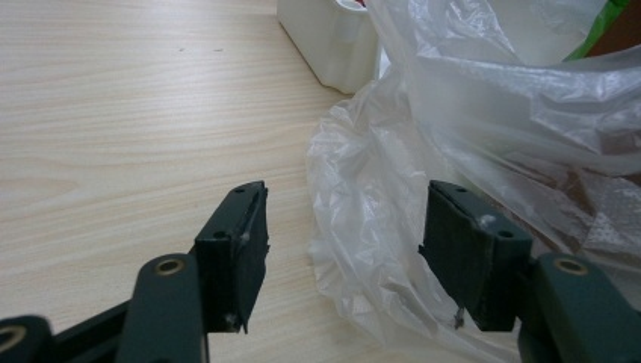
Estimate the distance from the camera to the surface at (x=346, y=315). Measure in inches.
5.9
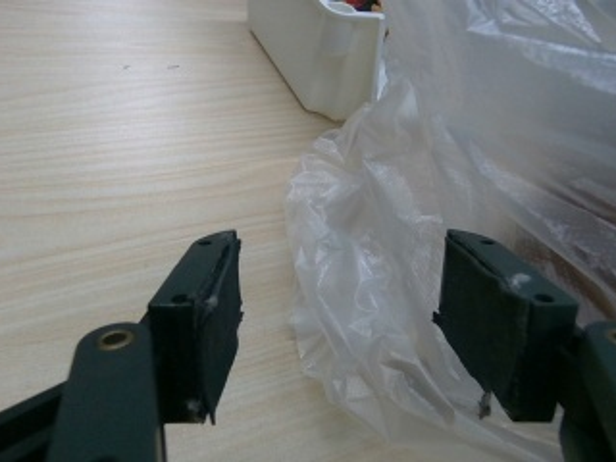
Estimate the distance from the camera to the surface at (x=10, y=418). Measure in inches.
2.3
